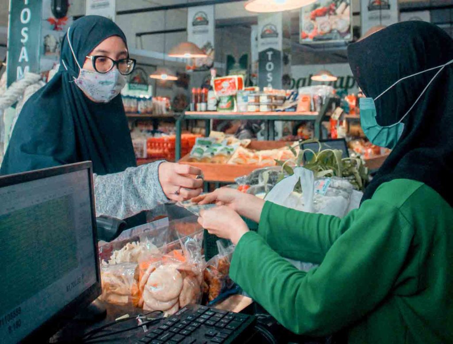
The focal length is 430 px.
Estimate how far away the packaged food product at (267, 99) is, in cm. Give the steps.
Edge pixels: (259, 98), (273, 98)
True span ≈ 12.9 cm
Span in the image = 273 - 259 = 14 px
Depth = focal length · true span / span in the image = 430 · 12.9 / 14 = 396.2 cm
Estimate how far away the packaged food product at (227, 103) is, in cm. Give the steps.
Edge pixels: (216, 103), (236, 103)
True span ≈ 19.0 cm
Span in the image = 236 - 216 = 20 px
Depth = focal length · true span / span in the image = 430 · 19.0 / 20 = 408.5 cm
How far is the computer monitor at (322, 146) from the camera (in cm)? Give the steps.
Edge pixels: (301, 149), (347, 144)
True span ≈ 33.8 cm
Span in the image = √((347 - 301)² + (149 - 144)²) = 46 px
Depth = focal length · true span / span in the image = 430 · 33.8 / 46 = 316.0 cm
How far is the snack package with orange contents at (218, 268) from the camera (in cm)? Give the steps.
Edge pixels: (218, 240), (217, 297)
True span ≈ 18.3 cm
Span in the image = √((218 - 217)² + (297 - 240)²) = 57 px
Depth = focal length · true span / span in the image = 430 · 18.3 / 57 = 138.1 cm
